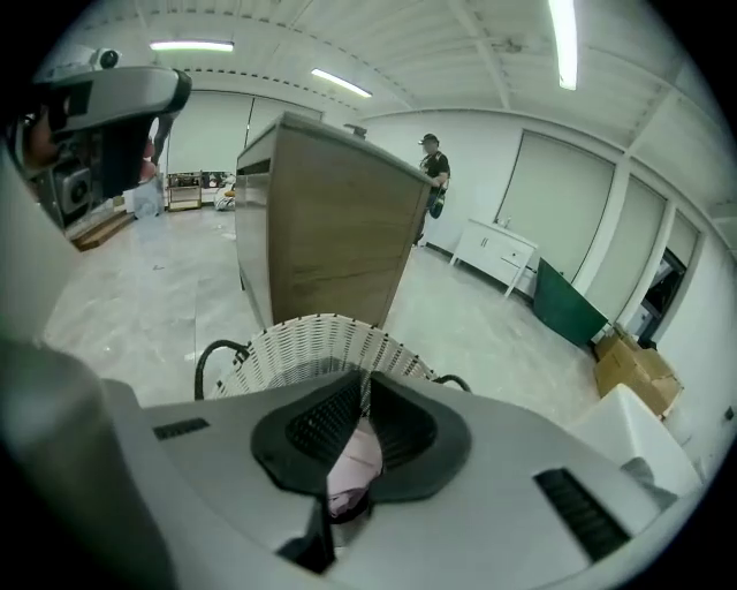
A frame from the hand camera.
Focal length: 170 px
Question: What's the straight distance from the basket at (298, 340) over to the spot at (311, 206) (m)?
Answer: 0.283

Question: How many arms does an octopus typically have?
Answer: An octopus typically has eight arms.

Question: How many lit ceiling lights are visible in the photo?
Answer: Three lights.

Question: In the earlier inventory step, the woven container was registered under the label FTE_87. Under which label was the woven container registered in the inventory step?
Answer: The woven container was registered under the label FTE_87.

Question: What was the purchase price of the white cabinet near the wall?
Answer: The price of the white cabinet cannot be determined from the photo.

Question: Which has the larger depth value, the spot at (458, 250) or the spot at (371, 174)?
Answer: spot at (458, 250)

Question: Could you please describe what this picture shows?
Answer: The picture is a wide-angle view from a gripper in a bright room with pale walls and a shiny floor, showing a woven container, a large wooden piece of furniture, a white cabinet, and a person in dark clothing in the background.

